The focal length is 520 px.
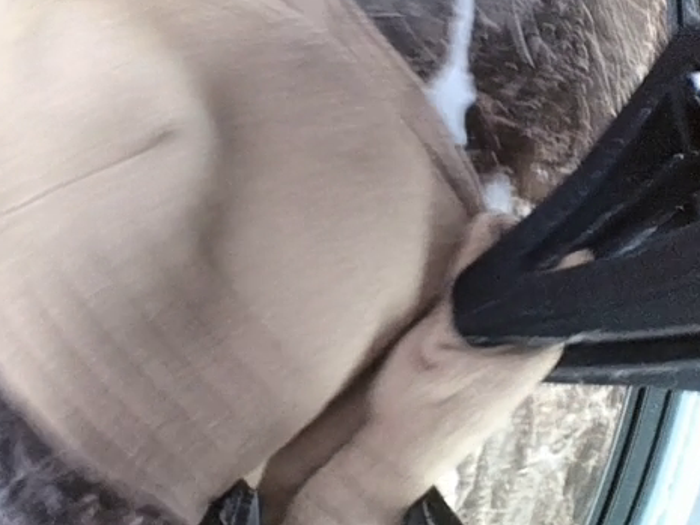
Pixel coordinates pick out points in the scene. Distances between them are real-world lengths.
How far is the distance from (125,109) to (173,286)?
30 mm

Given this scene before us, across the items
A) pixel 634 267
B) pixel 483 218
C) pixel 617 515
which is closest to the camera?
pixel 634 267

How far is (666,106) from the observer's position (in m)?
0.079

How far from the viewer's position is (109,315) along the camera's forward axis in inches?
3.03

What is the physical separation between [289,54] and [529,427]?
121 millimetres

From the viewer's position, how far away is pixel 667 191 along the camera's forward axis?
0.267ft

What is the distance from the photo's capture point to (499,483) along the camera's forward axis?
0.138m

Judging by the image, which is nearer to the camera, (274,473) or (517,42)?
(274,473)

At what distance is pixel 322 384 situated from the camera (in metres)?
0.090

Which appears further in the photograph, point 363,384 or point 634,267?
point 363,384

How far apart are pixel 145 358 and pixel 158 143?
35 millimetres

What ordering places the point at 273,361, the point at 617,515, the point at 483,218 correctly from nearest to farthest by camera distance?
the point at 273,361, the point at 483,218, the point at 617,515

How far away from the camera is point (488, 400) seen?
0.086 m

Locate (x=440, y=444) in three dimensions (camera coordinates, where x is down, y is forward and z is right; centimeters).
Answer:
(3.2, 8.7, 1.6)

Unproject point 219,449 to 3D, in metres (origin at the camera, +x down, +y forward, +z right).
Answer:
(0.033, 0.085, -0.023)

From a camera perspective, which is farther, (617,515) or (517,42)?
(617,515)

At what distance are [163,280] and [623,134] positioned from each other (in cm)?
8.3

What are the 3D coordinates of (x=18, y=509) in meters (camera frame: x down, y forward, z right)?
(0.048, 0.075, -0.061)

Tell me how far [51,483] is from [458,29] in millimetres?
133

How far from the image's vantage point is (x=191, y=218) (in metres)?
0.081

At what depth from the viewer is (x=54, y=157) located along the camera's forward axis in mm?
71

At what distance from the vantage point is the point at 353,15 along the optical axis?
0.327ft

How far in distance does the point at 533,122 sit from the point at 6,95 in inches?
4.89
